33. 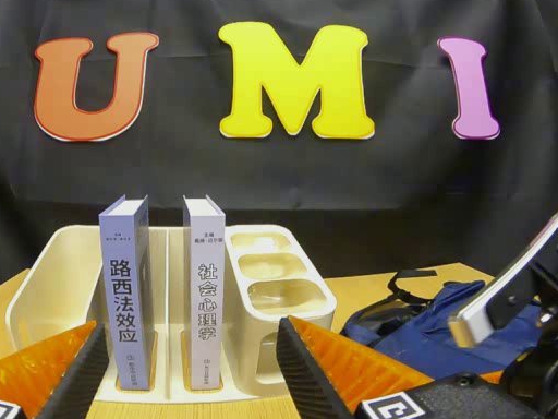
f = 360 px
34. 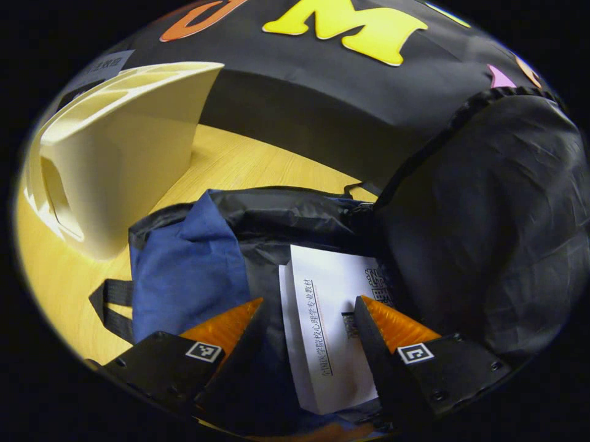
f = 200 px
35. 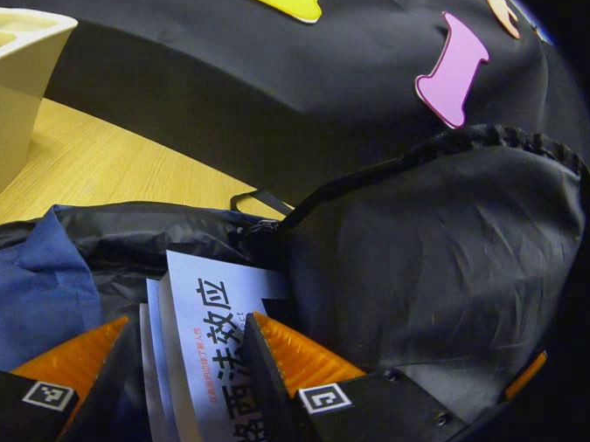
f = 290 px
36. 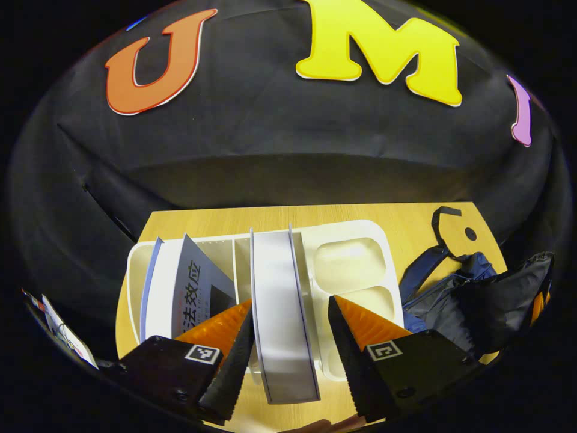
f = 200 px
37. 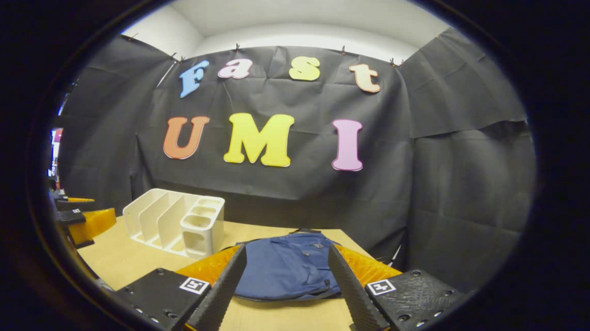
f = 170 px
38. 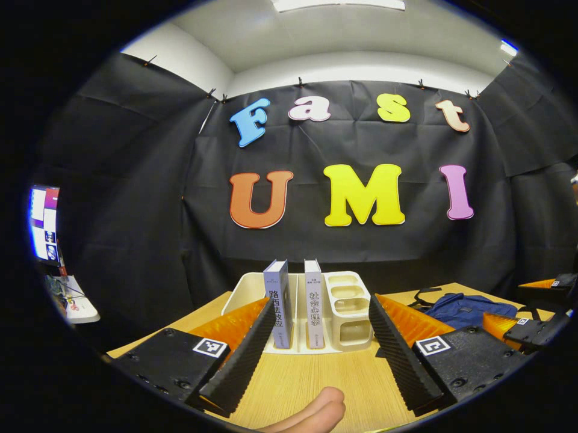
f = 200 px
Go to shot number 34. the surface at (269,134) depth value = 40.6 centimetres.
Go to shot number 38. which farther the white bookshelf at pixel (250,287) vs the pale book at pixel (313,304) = The white bookshelf.
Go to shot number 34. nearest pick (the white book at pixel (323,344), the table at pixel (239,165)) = The white book.
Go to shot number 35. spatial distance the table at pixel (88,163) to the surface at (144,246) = 19.6 centimetres.
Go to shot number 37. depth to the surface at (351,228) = 82.8 centimetres.
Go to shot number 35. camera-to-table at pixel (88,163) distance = 25.4 centimetres.
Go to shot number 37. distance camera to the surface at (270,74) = 93.1 centimetres.
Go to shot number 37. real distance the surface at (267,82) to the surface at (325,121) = 45.5 centimetres.
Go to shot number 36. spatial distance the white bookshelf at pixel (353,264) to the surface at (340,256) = 1.9 centimetres.
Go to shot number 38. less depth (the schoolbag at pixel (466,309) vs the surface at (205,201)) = The schoolbag at pixel (466,309).
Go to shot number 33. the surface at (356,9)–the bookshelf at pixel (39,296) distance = 90.2 centimetres.
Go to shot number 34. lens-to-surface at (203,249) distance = 13.9 centimetres.
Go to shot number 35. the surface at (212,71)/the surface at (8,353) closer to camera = The surface at (8,353).
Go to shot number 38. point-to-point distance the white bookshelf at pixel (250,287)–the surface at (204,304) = 52.7 centimetres.
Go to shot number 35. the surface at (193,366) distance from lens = 10.3 centimetres.
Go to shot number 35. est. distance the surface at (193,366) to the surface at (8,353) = 10.2 centimetres.
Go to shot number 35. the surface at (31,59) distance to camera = 9.0 centimetres.
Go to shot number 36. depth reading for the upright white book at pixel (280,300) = 11.7 centimetres.
